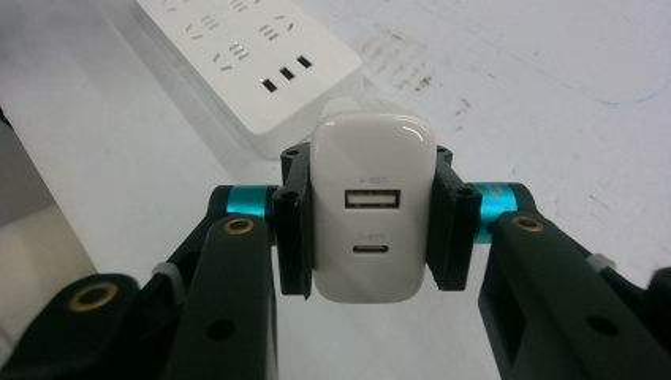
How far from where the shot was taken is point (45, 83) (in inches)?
11.23

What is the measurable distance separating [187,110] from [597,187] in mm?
276

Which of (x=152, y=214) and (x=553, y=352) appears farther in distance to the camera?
(x=152, y=214)

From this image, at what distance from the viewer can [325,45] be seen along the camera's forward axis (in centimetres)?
22.8

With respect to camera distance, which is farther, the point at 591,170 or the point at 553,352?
the point at 591,170

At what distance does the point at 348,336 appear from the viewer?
0.18 metres

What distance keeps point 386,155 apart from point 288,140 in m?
0.14

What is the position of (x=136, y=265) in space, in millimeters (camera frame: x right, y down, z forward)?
(-120, 46, 208)

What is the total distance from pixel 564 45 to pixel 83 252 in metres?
0.36

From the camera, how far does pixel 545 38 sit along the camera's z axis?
0.25 m

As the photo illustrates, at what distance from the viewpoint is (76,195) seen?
23.4 centimetres

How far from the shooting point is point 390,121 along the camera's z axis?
0.291ft

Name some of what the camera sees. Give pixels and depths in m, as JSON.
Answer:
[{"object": "strip", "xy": [253, 56], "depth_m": 0.231}, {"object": "charger", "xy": [372, 206], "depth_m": 0.096}]

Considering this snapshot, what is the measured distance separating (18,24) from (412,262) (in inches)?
16.85

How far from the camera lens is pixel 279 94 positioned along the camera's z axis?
0.703ft

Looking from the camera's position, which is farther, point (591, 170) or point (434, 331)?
point (591, 170)

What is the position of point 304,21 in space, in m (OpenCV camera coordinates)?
(-0.021, -0.118, 0.240)

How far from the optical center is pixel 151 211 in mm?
223
